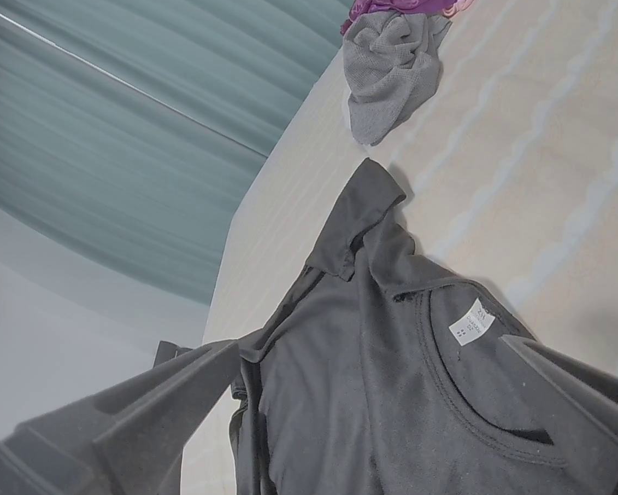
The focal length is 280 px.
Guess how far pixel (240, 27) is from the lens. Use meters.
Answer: 1.219 m
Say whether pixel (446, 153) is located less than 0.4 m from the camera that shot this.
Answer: Yep
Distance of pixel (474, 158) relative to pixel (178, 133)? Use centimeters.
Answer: 180.3 cm
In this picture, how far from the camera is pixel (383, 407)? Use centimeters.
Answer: 18.9 cm
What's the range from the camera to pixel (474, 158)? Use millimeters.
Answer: 213 mm
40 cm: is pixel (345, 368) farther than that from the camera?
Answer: Nope
